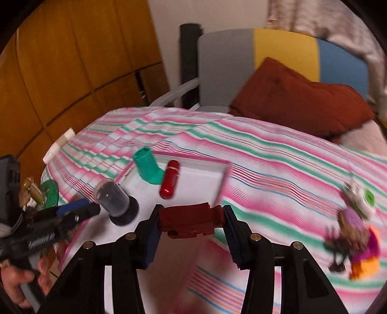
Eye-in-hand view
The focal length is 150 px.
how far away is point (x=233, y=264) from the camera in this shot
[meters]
0.150
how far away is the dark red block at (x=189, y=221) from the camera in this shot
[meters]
0.098
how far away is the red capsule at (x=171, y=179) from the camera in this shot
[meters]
0.233
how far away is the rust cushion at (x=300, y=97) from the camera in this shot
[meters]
0.318
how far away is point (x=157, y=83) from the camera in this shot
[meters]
1.169
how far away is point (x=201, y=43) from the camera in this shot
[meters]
0.705
